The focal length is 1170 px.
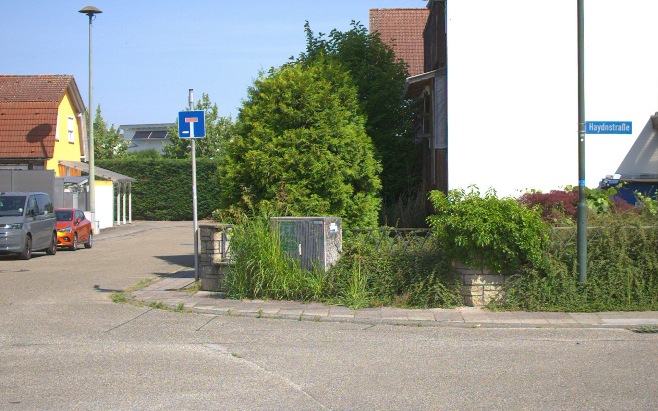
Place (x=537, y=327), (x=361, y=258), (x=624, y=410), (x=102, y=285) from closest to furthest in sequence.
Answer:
(x=624, y=410)
(x=537, y=327)
(x=361, y=258)
(x=102, y=285)

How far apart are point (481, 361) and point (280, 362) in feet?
5.86

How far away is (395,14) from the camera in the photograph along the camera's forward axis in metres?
59.7

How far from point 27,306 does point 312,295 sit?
3.89 metres

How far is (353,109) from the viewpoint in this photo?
2202 centimetres

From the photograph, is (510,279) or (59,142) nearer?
(510,279)

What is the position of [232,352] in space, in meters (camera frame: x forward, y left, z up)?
(10.96, 0.88, -1.41)

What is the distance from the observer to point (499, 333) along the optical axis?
12.3 metres

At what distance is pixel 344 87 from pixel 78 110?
1878 inches

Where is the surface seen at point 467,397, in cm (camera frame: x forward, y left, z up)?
(840, -100, -139)

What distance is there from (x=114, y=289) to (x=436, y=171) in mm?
8545

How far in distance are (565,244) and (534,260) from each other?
1.98ft

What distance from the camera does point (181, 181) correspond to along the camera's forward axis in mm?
79472

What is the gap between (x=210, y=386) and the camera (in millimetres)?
8951

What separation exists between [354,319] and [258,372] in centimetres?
393

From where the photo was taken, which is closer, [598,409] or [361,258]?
[598,409]

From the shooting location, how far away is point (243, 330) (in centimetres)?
1277

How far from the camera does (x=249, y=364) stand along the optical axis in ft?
33.5

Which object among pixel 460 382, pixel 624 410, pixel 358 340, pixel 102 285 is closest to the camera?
pixel 624 410

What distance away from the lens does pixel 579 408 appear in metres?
7.96

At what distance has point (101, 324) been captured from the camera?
13.6 meters

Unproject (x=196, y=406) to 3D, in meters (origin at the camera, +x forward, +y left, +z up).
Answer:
(8.10, 0.90, -1.41)

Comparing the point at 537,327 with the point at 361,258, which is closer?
the point at 537,327
